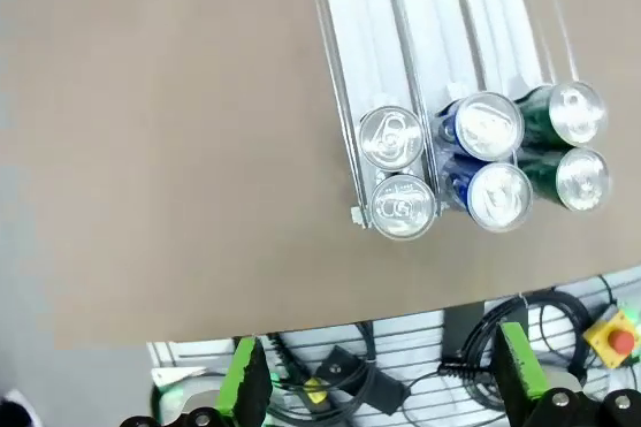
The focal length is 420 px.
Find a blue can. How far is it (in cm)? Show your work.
Position in the image: (493, 191)
Opposite edges: (480, 226), (490, 162)
Apparent size = sqrt((490 - 480)**2 + (226 - 162)**2) = 65 px
True size ~ 4.8 cm
Distance from the camera = focal length * true size / apparent size = 420 * 4.8 / 65 = 31.0 cm
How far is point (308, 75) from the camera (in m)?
0.43
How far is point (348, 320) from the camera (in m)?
0.48
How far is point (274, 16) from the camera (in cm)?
41.5
